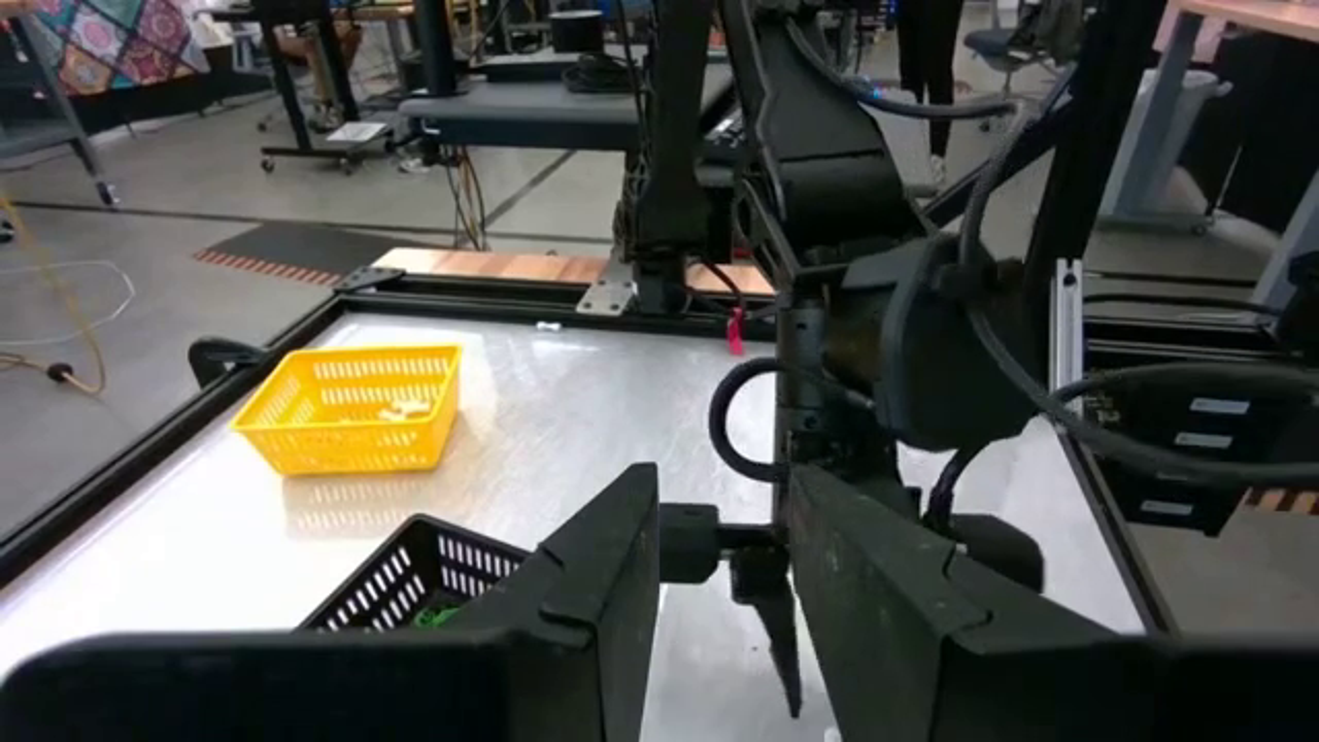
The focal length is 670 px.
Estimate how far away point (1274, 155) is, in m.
2.641
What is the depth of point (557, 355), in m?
0.664
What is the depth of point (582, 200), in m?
3.479
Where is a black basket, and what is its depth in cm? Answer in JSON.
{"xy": [437, 565], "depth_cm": 41.6}
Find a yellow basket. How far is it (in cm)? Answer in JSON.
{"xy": [299, 429], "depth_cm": 49.0}
